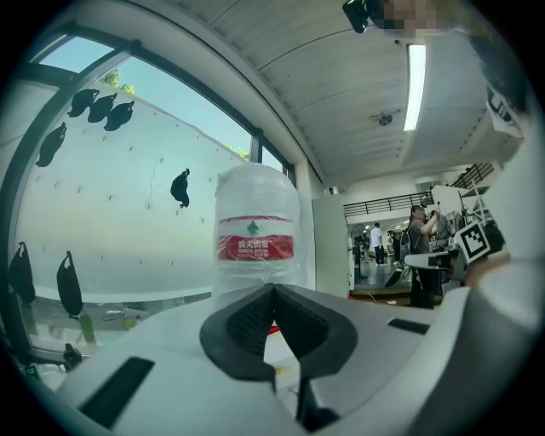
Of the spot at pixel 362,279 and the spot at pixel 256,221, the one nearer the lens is the spot at pixel 256,221.
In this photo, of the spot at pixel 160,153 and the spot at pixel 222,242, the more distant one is the spot at pixel 160,153.
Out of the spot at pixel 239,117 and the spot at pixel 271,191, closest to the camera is the spot at pixel 271,191.
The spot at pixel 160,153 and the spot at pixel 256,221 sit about 0.912m from each other.
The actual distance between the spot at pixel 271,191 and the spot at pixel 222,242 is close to 0.179m.
